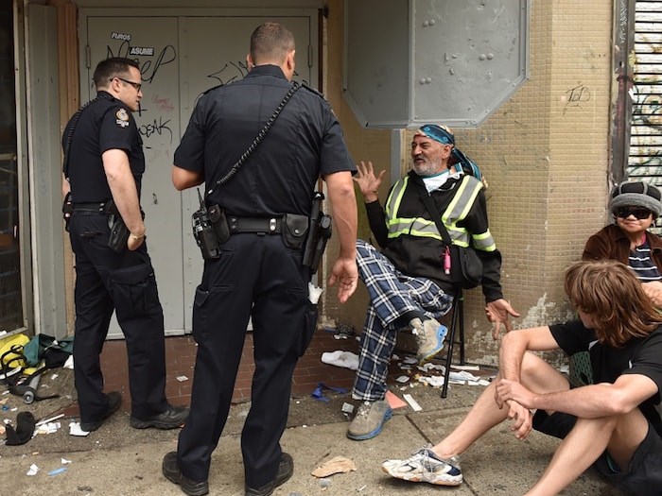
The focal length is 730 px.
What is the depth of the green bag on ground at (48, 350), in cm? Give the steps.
Endpoints: (22, 350), (72, 350)
Actual size ≈ 32.8 cm
Size in the image = 72 - 22 = 50 px
Distance from the camera = focal length * actual size / size in the image = 730 * 32.8 / 50 = 478.9 cm
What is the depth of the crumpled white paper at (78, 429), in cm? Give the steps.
Endpoints: (69, 429), (91, 431)
Actual size ≈ 11.9 cm
Size in the image = sqrt((91 - 69)^2 + (431 - 429)^2) = 22 px
Distance from the camera = focal length * actual size / size in the image = 730 * 11.9 / 22 = 394.9 cm
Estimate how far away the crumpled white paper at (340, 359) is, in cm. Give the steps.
Endpoints: (321, 354), (358, 362)
Actual size ≈ 25.2 cm
Size in the image = sqrt((358 - 321)^2 + (362 - 354)^2) = 38 px
Distance from the camera = focal length * actual size / size in the image = 730 * 25.2 / 38 = 484.1 cm
